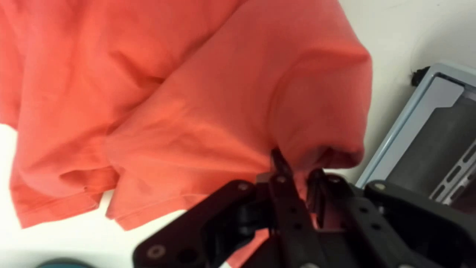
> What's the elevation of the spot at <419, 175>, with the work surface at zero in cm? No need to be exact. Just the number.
7
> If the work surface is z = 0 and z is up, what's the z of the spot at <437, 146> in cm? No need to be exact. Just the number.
7
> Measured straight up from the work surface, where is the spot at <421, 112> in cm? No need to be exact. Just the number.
4
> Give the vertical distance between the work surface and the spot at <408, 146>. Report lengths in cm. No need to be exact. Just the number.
5
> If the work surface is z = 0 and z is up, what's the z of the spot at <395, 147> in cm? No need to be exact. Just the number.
4
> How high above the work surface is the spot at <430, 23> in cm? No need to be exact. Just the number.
0
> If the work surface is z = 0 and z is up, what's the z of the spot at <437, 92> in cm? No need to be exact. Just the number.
5
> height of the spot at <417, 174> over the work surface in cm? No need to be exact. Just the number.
6
